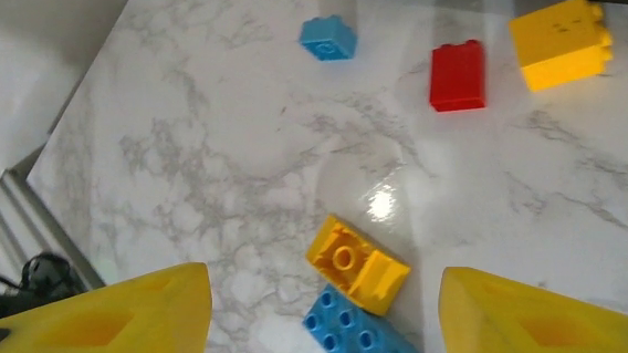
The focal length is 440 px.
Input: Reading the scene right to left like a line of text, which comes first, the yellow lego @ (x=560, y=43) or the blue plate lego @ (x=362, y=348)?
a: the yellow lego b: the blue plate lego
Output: a
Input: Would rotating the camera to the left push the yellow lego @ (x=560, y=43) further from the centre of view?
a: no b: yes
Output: b
